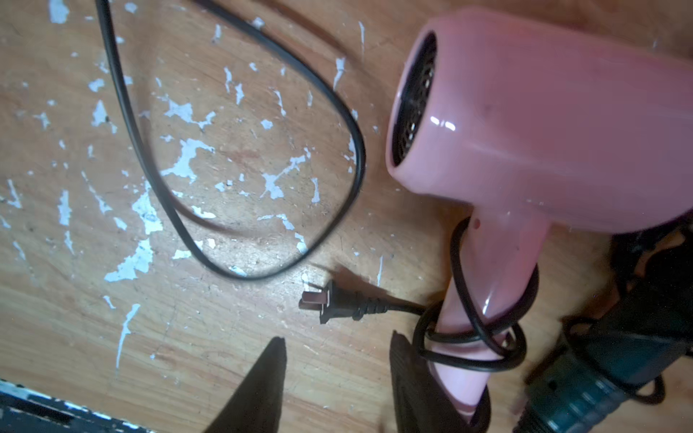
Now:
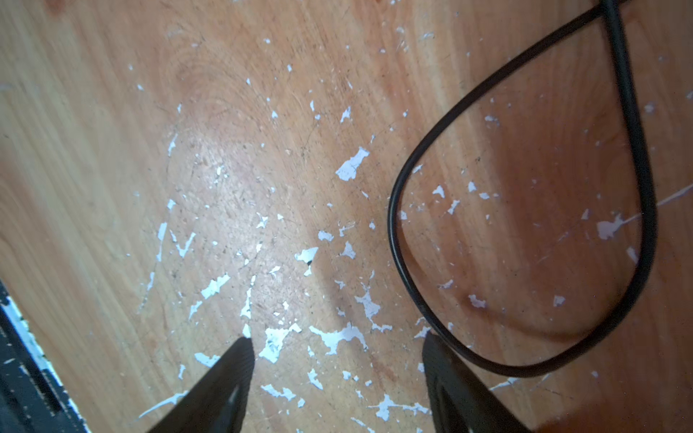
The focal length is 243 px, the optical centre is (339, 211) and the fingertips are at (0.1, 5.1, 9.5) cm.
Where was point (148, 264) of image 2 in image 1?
[5, 238]
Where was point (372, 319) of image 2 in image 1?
[194, 120]
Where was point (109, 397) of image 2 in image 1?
[83, 372]
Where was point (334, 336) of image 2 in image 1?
[181, 162]
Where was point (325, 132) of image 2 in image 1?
out of view
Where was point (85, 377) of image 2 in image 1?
[54, 372]
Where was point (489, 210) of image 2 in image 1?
out of view
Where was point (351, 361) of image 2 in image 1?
[212, 172]
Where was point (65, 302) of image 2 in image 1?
out of view
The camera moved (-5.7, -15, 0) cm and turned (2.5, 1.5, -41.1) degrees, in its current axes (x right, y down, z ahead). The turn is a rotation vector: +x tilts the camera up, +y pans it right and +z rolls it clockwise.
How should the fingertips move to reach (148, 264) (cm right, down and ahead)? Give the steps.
Same point in image 1: (5, 238)
Lens distortion: small
Without the rotation = (5, 238) rotated by (-2.5, -1.5, 41.1) degrees = (55, 15)
Disparity in y = 15 - 264 = -249 px
Pixels from centre = 15 - 211 = -196 px
Depth = (focal length * move down - pixels from centre * move ahead) / disparity = (243 * (-15) - (-196) * 0) / (-249) = (-3645 - 0) / (-249) = -3645 / (-249) = 14.6 cm
Right of the camera: about -11.5 cm
Down from the camera: about 3.0 cm
Offset = (right, down, depth) - fingertips = (-11.5, 3.0, 14.6) - (0.1, 5.1, 9.5) = (-11.6, -2.1, 5.1) cm
Between the fingers? no
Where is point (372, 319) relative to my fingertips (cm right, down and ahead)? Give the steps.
Same point in image 1: (194, 120)
Lens distortion: small
Without the rotation = (194, 120) rotated by (-2.5, -1.5, 41.1) degrees = (281, 56)
Disparity in y = 56 - 319 = -263 px
Pixels from centre = 56 - 211 = -155 px
Depth = (focal length * move down - pixels from centre * move ahead) / disparity = (243 * (-15) - (-155) * 0) / (-263) = (-3645 - 0) / (-263) = -3645 / (-263) = 13.9 cm
Right of the camera: about 1.9 cm
Down from the camera: about 5.8 cm
Offset = (right, down, depth) - fingertips = (1.9, 5.8, 13.9) - (0.1, 5.1, 9.5) = (1.8, 0.7, 4.4) cm
Between the fingers? no
